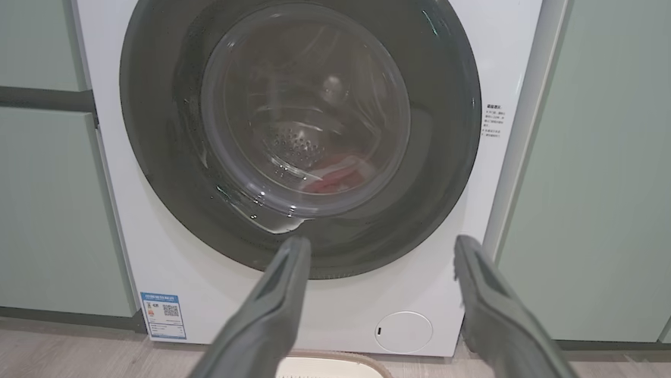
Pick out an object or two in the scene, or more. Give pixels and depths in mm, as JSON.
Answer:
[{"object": "washing machine door", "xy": [159, 92], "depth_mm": 543}]

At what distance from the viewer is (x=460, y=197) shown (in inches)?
22.64

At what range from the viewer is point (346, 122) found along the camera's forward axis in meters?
0.573

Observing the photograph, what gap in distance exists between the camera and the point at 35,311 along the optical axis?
2.565 ft

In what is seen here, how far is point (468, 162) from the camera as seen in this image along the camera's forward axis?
511 mm

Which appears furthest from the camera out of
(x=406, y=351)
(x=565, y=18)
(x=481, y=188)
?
(x=406, y=351)

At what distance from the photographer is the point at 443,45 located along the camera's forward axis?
0.469 meters

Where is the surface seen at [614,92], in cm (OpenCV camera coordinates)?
(41.1, -14.4, 49.3)

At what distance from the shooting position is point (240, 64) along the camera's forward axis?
1.830ft

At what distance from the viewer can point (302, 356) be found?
1.917 feet

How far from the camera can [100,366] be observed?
2.516 ft

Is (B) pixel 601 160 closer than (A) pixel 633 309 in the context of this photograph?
Yes

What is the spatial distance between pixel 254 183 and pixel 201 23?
0.242 m

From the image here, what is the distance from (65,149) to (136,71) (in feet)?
0.651

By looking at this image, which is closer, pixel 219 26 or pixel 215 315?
pixel 219 26

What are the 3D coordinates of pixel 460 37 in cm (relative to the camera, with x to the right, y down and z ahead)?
(16.0, -19.4, 46.2)

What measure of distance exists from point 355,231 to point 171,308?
15.59 inches

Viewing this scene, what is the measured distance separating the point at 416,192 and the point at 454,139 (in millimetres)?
95
